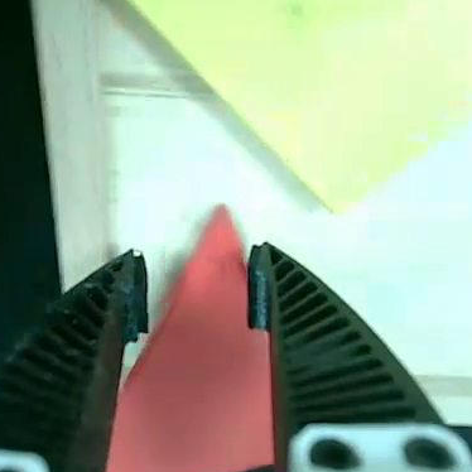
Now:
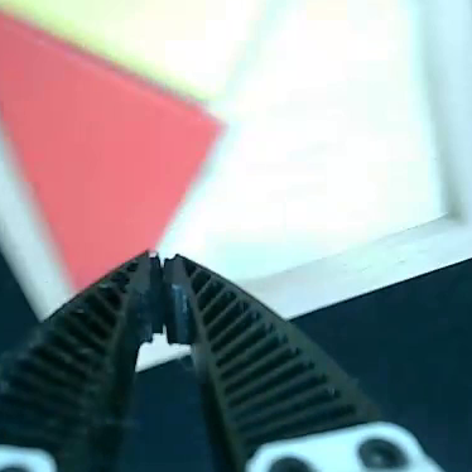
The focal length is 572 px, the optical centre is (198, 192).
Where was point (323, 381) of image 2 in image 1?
on the gripper
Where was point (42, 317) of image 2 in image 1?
hidden
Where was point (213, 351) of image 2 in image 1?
on the gripper
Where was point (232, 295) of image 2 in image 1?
on the gripper
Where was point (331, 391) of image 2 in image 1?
on the gripper
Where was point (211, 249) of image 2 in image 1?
hidden
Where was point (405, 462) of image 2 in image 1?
on the gripper
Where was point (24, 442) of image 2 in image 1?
on the gripper
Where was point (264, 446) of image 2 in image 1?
on the gripper
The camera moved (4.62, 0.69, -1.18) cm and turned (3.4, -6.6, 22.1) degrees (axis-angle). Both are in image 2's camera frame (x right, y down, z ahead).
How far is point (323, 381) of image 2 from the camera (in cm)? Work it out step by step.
Same point in image 1: it moves with the camera, so can't triangulate
Depth ≈ 9.1 cm
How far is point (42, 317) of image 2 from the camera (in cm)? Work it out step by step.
Same point in image 1: hidden, so can't triangulate
Depth ≈ 15.9 cm
